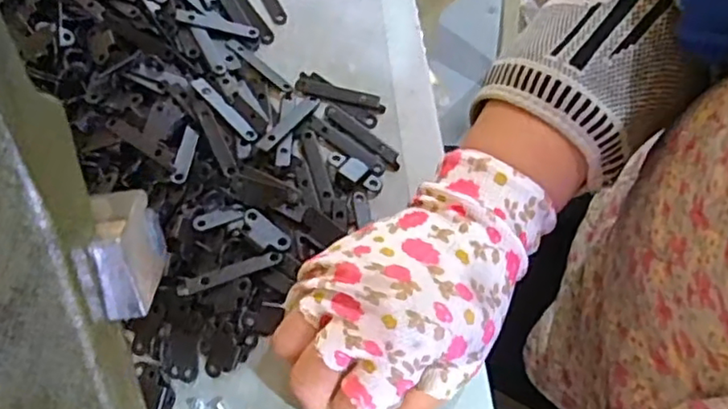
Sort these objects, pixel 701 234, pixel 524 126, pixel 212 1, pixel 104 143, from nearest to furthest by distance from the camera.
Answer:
1. pixel 701 234
2. pixel 524 126
3. pixel 104 143
4. pixel 212 1

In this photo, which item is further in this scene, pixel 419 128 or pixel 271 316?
pixel 419 128

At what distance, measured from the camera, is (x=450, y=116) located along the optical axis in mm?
1276

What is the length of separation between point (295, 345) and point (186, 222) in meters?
0.098

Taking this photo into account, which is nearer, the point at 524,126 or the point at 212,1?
the point at 524,126

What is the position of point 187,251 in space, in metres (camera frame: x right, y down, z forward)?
(-0.092, 0.024, 0.326)

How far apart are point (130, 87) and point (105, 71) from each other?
1.9 cm

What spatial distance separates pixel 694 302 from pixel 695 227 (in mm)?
31

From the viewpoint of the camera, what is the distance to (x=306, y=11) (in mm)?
388

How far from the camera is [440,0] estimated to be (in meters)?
0.872

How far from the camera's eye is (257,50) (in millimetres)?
377

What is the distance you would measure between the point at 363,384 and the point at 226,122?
0.169 meters

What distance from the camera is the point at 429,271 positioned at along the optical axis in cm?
27.0

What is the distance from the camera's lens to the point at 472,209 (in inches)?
11.46

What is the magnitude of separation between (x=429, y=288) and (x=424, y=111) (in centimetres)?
13.4

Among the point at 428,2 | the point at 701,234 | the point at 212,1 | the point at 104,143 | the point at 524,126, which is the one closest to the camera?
the point at 701,234

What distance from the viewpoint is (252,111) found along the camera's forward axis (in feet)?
1.161

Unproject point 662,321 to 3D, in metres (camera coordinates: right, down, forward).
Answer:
(0.129, 0.050, 0.282)

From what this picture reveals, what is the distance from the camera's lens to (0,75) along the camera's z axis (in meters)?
0.100

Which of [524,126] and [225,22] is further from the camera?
[225,22]

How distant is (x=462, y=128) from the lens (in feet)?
4.167

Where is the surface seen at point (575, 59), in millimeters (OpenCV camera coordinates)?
(101, -70, 308)

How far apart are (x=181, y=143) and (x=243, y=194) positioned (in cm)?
4.7
